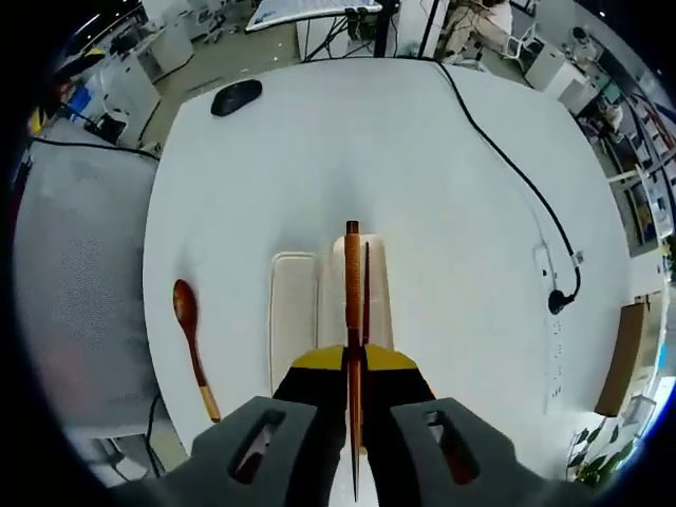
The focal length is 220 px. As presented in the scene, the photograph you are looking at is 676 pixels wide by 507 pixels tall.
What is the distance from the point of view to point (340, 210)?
0.253m

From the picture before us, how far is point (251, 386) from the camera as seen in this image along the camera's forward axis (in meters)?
0.197

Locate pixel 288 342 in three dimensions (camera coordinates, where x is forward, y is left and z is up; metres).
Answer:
(0.213, 0.063, -0.101)

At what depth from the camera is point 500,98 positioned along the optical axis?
340 millimetres

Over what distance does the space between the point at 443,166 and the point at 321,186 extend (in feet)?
0.547

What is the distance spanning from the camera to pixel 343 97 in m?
0.306

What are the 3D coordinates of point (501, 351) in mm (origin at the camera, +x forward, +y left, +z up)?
(212, -193, -133)

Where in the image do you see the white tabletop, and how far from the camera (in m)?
(317, 158), 0.270 m

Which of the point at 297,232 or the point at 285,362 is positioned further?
the point at 297,232

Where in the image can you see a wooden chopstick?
[352, 306]

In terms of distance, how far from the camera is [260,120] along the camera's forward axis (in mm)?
291

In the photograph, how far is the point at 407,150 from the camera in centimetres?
27.8

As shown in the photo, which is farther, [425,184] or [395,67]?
[395,67]

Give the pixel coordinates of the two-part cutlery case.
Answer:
(296, 317)

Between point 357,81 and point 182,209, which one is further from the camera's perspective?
point 357,81

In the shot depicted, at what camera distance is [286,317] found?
0.220 metres

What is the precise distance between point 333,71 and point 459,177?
307mm

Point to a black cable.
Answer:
(488, 139)

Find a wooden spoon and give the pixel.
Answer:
(191,343)

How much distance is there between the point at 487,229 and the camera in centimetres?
25.2

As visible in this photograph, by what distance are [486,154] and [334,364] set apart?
359 millimetres

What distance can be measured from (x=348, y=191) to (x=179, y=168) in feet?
0.925
